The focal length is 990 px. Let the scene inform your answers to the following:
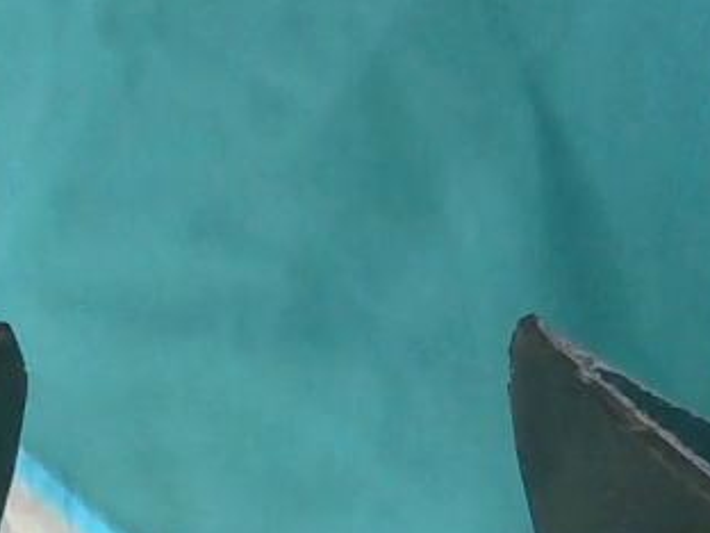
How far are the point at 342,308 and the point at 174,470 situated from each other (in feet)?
0.222

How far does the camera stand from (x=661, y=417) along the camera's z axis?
109 mm

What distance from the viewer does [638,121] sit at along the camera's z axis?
0.233 m

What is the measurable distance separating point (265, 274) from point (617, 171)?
94 mm

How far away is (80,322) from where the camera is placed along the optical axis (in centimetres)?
28.7

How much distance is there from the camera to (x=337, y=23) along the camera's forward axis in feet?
0.859

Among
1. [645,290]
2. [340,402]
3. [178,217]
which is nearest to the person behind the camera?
[645,290]

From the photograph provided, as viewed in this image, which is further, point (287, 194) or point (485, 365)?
point (287, 194)

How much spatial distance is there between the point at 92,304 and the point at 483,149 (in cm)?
12.3

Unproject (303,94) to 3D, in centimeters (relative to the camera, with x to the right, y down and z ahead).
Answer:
(-1.4, -4.7, 26.5)

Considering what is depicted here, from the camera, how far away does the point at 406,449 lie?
25.0 cm

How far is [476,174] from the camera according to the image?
24.7cm

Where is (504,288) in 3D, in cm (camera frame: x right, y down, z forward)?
(3.6, 0.5, 24.3)

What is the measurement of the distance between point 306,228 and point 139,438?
0.078m

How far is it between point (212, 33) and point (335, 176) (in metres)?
0.057

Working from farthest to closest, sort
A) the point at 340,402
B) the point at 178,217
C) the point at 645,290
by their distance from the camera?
the point at 178,217, the point at 340,402, the point at 645,290

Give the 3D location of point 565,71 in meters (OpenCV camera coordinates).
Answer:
(0.050, -0.047, 0.240)

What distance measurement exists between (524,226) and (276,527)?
10.2cm

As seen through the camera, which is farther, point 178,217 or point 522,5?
point 178,217

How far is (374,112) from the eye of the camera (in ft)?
0.844

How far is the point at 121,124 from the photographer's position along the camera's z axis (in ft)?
0.937

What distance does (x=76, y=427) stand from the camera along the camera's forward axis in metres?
0.286
